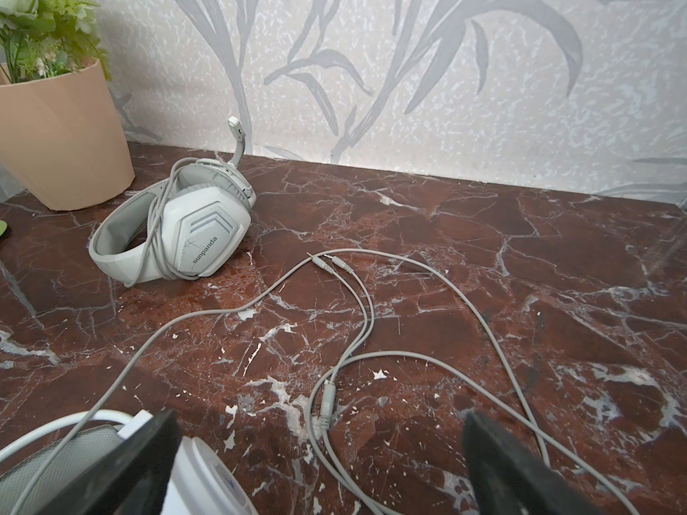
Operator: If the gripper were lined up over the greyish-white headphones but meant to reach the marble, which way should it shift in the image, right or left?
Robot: Right
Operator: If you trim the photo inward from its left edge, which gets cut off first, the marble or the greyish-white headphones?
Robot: The greyish-white headphones
